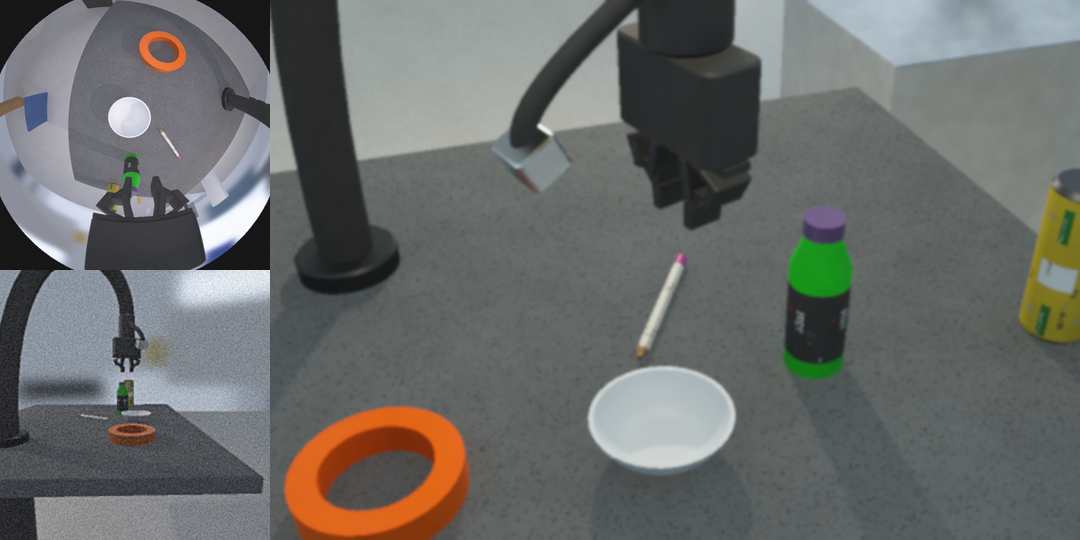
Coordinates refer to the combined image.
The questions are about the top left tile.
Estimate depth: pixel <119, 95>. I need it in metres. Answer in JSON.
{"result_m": 0.212}
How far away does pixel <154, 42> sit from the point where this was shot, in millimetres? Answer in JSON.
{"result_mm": 143}
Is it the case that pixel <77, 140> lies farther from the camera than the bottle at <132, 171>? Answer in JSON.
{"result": true}
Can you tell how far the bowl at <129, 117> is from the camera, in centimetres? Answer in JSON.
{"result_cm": 23.5}
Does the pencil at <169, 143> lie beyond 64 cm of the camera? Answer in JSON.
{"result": false}
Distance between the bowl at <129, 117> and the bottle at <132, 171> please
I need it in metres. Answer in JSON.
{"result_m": 0.141}
